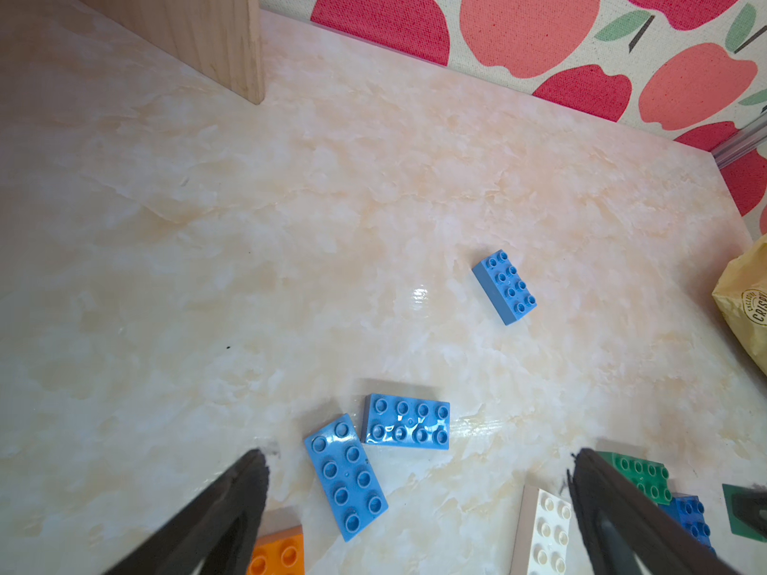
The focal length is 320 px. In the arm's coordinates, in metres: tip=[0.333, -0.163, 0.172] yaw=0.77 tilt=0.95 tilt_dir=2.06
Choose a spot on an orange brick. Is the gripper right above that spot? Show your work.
Orange brick: pixel (280, 547)
Spot straight below the gripper: (348, 450)
Offset right in the image ~ -0.035 m
Offset up in the image ~ -0.047 m
Image right, in the arm's axes = (cos(yaw), sin(yaw)) = (cos(0.77), sin(0.77)) = (0.718, 0.696)
Image up, in the arm's axes = (-sin(yaw), cos(yaw)) = (-0.696, 0.718)
Move = offset right * image right + offset up * image up = -0.035 * (0.718, 0.696) + (-0.047) * (-0.696, 0.718) = (0.008, -0.058) m
New position = tip + move = (0.333, -0.163) + (0.008, -0.058) = (0.341, -0.221) m
Distance to move = sqrt(0.008**2 + (-0.058)**2) = 0.059 m
Lined up (within 0.02 m)? 0.059 >= 0.02, so no
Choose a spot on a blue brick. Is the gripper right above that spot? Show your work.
Blue brick: pixel (350, 484)
Spot straight below the gripper: (348, 450)
Offset right in the image ~ 0.003 m
Offset up in the image ~ -0.018 m
Image right, in the arm's axes = (cos(yaw), sin(yaw)) = (cos(0.77), sin(0.77)) = (0.718, 0.696)
Image up, in the arm's axes = (-sin(yaw), cos(yaw)) = (-0.696, 0.718)
Move = offset right * image right + offset up * image up = 0.003 * (0.718, 0.696) + (-0.018) * (-0.696, 0.718) = (0.015, -0.011) m
New position = tip + move = (0.333, -0.163) + (0.015, -0.011) = (0.348, -0.174) m
Distance to move = sqrt(0.015**2 + (-0.011)**2) = 0.019 m
Lined up (within 0.02 m)? 0.019 < 0.02, so yes
